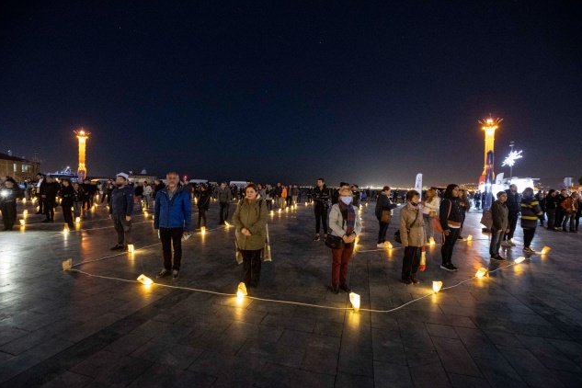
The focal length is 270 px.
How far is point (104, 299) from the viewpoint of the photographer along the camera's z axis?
431cm

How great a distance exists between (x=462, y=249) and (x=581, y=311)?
4.34 m

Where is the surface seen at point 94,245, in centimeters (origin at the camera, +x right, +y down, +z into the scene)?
(-580, 155, 787)

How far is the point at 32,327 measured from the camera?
11.2 feet

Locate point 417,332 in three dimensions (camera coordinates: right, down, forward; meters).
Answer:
(1.66, 1.82, 3.49)

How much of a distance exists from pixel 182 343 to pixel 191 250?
4.89 metres

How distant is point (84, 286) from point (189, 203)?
2322mm

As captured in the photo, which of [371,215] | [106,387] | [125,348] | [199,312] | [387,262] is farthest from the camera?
[371,215]

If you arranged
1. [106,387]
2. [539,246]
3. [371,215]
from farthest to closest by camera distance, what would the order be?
[371,215]
[539,246]
[106,387]

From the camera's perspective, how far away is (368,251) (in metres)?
7.99

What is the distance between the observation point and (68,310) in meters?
3.89

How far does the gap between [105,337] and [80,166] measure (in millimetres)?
40356

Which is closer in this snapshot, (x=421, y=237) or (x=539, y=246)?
(x=421, y=237)

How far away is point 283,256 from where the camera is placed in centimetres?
715

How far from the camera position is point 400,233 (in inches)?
203

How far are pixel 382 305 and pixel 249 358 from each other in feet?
7.72

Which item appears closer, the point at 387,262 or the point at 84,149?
the point at 387,262

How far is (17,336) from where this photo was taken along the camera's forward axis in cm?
322

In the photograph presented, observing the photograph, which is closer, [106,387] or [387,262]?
[106,387]

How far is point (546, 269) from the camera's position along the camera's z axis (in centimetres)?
648

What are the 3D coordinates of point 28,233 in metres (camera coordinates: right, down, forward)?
(-9.25, 1.43, 9.42)

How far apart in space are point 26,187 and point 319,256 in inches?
1213

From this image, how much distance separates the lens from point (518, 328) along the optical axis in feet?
12.0
